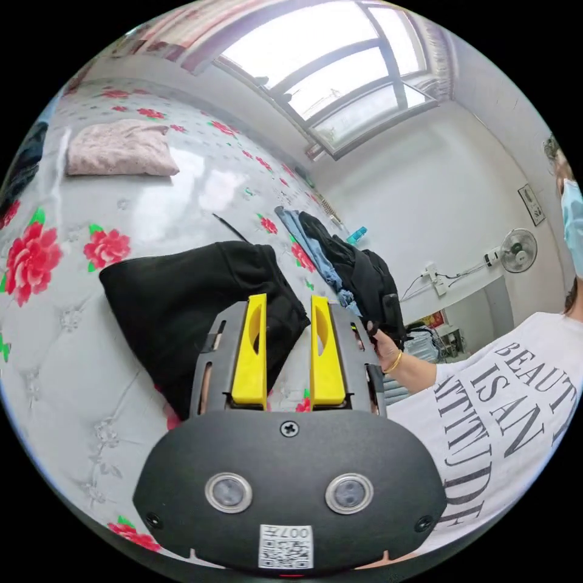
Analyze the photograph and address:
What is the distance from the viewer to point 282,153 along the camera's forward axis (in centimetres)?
148.5

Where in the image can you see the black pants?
(194,297)

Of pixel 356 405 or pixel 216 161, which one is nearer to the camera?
pixel 356 405

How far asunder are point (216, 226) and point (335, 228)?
139.6cm

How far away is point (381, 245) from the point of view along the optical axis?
1622 millimetres

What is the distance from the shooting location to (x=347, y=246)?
882mm

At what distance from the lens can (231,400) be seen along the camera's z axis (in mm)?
61

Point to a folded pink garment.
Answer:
(118, 156)

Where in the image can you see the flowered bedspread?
[79, 340]

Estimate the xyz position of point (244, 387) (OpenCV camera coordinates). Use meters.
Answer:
(-0.020, 0.037, 0.064)

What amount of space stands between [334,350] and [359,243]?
191.8 cm

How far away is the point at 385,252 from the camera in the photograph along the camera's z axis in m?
1.61

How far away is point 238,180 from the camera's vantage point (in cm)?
51.8

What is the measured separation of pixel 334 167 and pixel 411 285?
1670mm

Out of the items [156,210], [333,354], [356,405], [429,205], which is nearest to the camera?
[356,405]

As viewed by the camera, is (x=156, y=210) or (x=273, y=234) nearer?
(x=156, y=210)

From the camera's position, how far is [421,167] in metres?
1.14

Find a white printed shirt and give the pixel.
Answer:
[504, 395]

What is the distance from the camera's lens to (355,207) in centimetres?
171.3

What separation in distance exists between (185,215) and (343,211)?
1.93 meters

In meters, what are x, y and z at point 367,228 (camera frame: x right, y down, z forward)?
(0.821, -0.756, 1.676)
